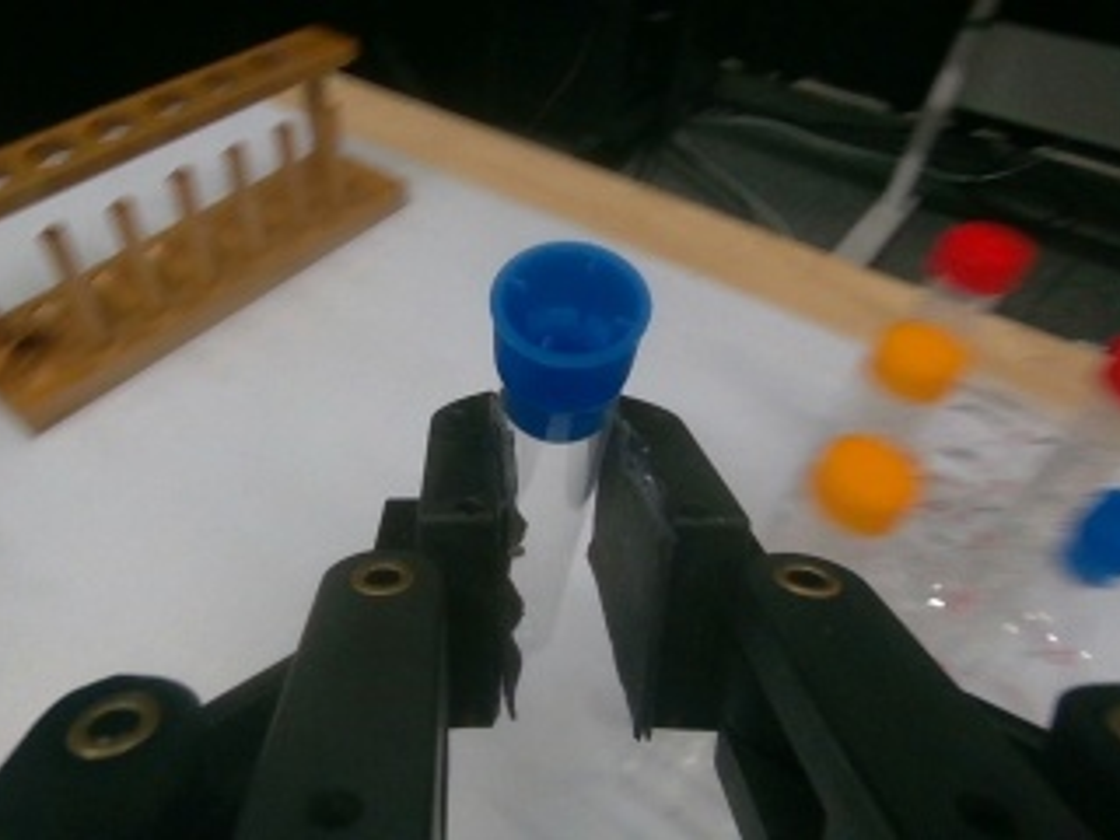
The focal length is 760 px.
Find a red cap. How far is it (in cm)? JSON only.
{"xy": [985, 253], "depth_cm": 20.7}
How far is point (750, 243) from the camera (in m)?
0.461
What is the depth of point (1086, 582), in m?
0.167
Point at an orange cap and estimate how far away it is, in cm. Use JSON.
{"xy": [866, 474], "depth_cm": 15.9}
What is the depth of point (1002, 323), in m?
0.413
